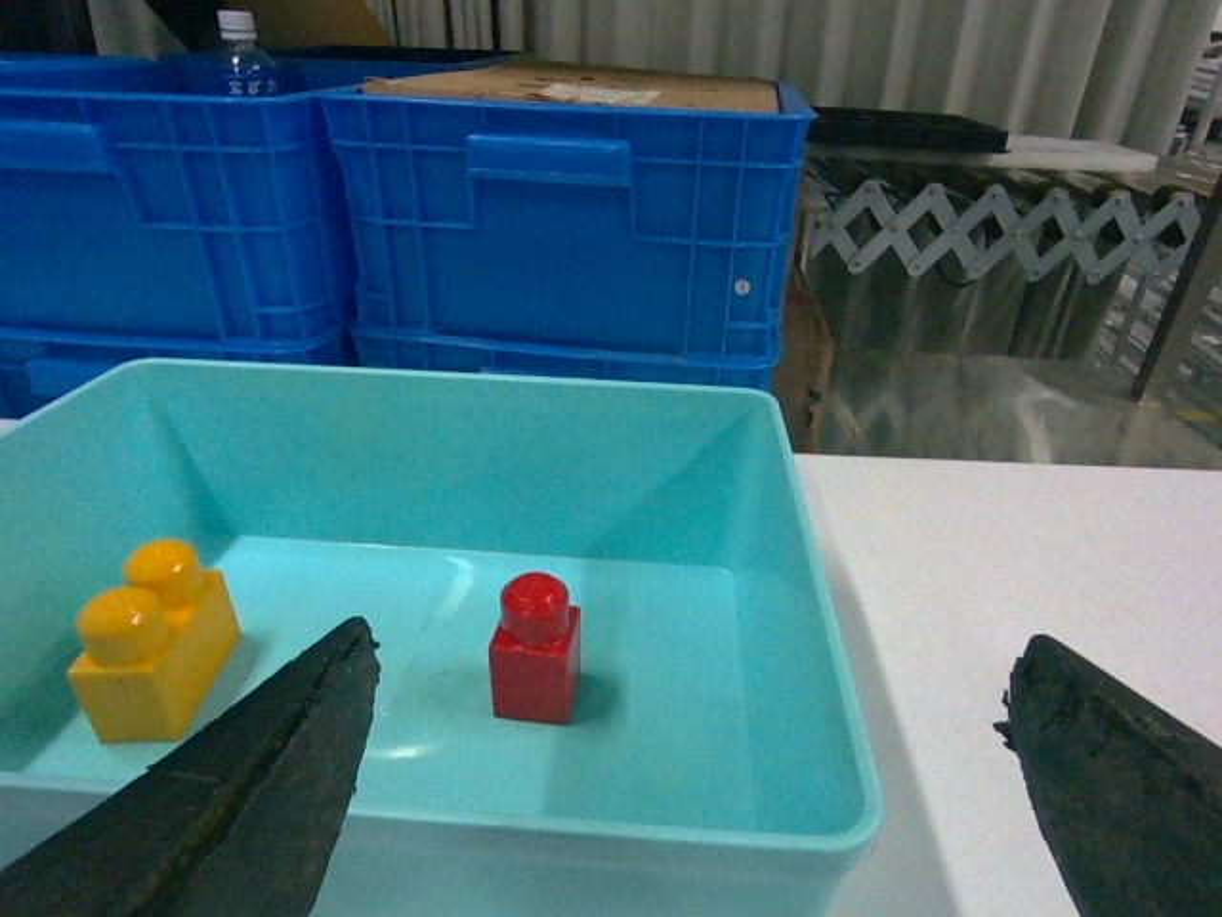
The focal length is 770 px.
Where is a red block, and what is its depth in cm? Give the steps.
Location: (537, 650)
Opposite edges: (534, 572), (534, 721)
Span in the image = 721 - 572 = 149 px
Actual span ~ 6.1 cm
Depth = focal length * actual span / span in the image = 770 * 6.1 / 149 = 31.5 cm
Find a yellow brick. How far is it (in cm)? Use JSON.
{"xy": [149, 639], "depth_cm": 27.5}
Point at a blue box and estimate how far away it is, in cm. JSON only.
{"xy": [820, 631], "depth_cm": 22.1}
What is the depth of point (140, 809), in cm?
6.6
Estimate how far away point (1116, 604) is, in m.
0.393
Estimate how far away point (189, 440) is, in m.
0.390
